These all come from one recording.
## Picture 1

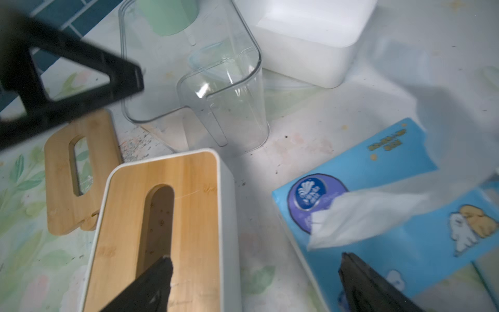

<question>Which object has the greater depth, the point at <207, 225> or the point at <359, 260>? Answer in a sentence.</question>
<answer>Checking the point at <207, 225> against the point at <359, 260>, the farther from the camera turns out to be the point at <207, 225>.</answer>
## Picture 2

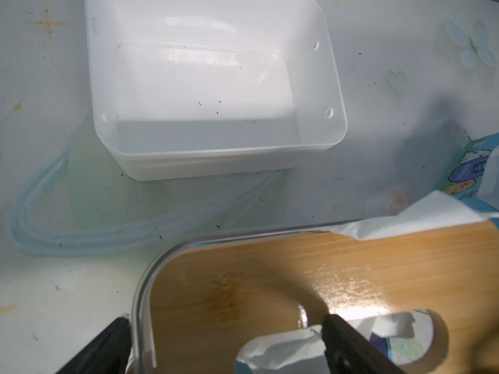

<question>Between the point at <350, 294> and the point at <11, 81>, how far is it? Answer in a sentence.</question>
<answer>The direct distance between the point at <11, 81> and the point at <350, 294> works out to 27.4cm.</answer>
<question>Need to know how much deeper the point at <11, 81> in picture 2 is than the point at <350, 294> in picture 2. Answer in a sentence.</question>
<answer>The additional distance from the camera to the point at <11, 81> in picture 2, beyond the point at <350, 294> in picture 2, is 6.1cm.</answer>
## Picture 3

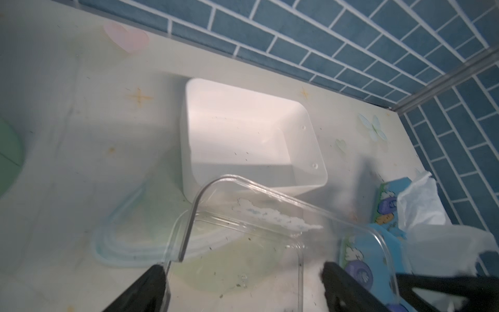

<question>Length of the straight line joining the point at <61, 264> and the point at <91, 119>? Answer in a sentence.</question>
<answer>The distance of the point at <61, 264> from the point at <91, 119> is about 13.7cm.</answer>
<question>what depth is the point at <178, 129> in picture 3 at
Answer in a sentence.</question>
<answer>From the look of it, the point at <178, 129> in picture 3 is 23.5cm from the camera.</answer>
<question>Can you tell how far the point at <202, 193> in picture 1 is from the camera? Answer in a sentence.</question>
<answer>The point at <202, 193> in picture 1 appears at a camera distance of 14.8cm.</answer>
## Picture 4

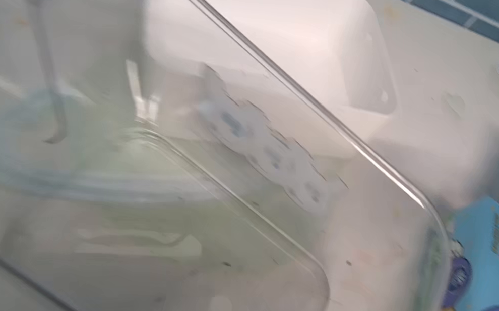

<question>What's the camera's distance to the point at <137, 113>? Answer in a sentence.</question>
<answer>Measured from the camera, the point at <137, 113> is 25.5cm away.</answer>
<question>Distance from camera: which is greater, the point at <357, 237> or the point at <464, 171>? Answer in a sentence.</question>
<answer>Of the point at <357, 237> and the point at <464, 171>, the one with the larger depth is the point at <464, 171>.</answer>
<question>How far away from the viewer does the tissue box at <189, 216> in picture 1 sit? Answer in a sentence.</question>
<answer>Measured from the camera, the tissue box at <189, 216> in picture 1 is 14.4cm away.</answer>
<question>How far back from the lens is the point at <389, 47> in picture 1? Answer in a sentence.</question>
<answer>The estimated depth of the point at <389, 47> in picture 1 from the camera is 25.8cm.</answer>
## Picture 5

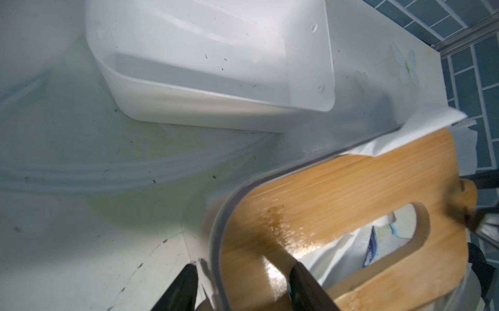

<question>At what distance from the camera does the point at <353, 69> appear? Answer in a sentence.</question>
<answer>Measured from the camera, the point at <353, 69> is 29.2cm away.</answer>
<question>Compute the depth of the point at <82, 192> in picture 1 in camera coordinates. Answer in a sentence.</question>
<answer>The z-distance from the camera to the point at <82, 192> in picture 1 is 25.3cm.</answer>
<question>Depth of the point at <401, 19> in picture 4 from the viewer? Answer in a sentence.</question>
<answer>The point at <401, 19> in picture 4 appears at a camera distance of 43.8cm.</answer>
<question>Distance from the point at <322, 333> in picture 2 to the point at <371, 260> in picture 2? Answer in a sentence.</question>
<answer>distance from the point at <371, 260> in picture 2 to the point at <322, 333> in picture 2 is roughly 3.7cm</answer>
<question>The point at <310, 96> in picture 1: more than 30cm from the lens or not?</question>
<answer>no</answer>
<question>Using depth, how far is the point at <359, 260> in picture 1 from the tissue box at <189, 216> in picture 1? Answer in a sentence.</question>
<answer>The real-world distance between the point at <359, 260> in picture 1 and the tissue box at <189, 216> in picture 1 is approximately 11.9cm.</answer>
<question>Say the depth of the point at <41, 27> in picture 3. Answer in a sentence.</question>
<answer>The point at <41, 27> in picture 3 is at a depth of 20.8cm.</answer>
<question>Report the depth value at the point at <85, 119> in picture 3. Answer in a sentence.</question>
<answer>The point at <85, 119> in picture 3 is at a depth of 19.3cm.</answer>
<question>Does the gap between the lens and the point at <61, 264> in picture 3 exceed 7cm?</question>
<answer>yes</answer>
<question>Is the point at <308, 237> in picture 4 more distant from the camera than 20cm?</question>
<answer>yes</answer>
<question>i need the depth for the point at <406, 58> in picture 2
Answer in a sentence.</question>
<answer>The z-distance from the camera to the point at <406, 58> in picture 2 is 32.7cm.</answer>
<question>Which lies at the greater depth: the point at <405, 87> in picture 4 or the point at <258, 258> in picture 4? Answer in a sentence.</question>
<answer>Ranking the point at <405, 87> in picture 4 and the point at <258, 258> in picture 4 by depth, the farther comes out as the point at <405, 87> in picture 4.</answer>
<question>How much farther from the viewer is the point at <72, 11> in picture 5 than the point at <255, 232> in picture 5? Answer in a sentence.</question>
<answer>The offset in depth of the point at <72, 11> in picture 5 relative to the point at <255, 232> in picture 5 is 5.9cm.</answer>
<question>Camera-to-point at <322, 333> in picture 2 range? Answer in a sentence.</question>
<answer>In camera coordinates, the point at <322, 333> in picture 2 has a depth of 9.3cm.</answer>
